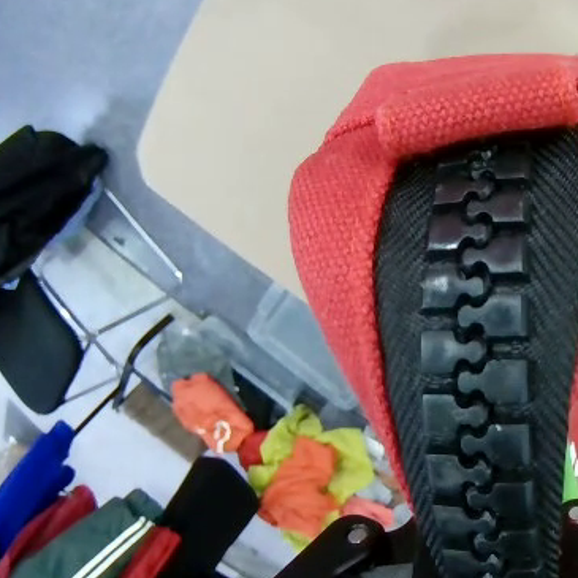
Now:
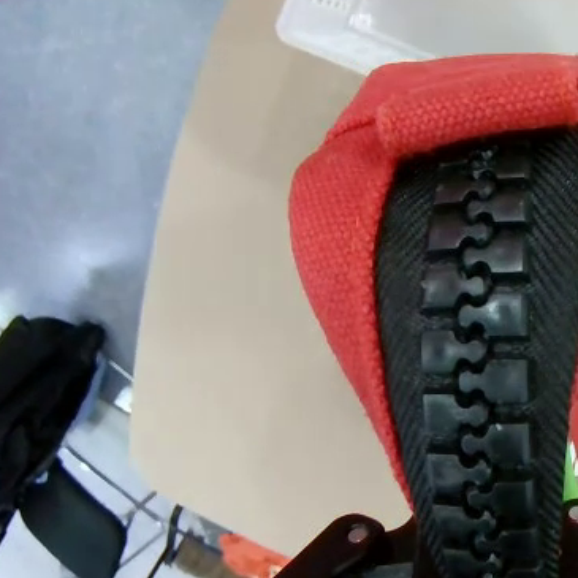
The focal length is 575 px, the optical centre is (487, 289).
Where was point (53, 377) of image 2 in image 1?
[47, 186]
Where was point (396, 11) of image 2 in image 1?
out of view
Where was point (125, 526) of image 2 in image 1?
[83, 349]
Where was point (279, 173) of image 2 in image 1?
out of view
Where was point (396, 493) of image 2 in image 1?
hidden
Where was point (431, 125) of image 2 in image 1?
moved
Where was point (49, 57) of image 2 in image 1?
out of view
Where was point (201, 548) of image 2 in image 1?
[152, 395]
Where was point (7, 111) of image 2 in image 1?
out of view
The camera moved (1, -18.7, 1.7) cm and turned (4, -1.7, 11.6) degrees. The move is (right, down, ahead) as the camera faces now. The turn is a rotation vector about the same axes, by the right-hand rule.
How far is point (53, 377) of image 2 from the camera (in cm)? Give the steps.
Match in image 1: (47, 186)
Lens distortion: too large to triangulate
Depth by eye ≈ 120.4 cm
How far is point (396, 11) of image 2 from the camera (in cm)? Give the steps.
Match in image 1: out of view, so can't triangulate
Depth by eye ≈ 30.1 cm
